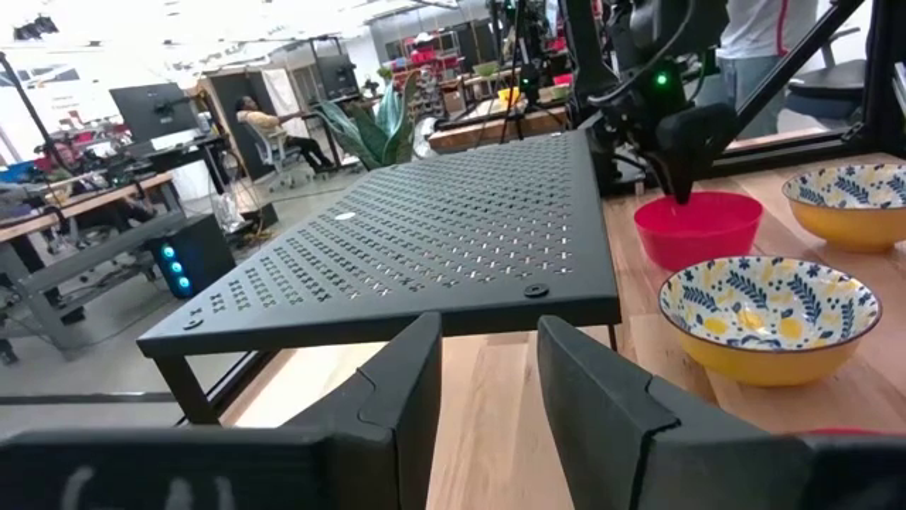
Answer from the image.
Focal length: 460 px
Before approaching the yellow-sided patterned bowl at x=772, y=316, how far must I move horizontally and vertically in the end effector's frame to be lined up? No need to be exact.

right 9 in and down 4 in

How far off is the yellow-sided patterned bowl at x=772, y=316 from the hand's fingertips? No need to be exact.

13 in

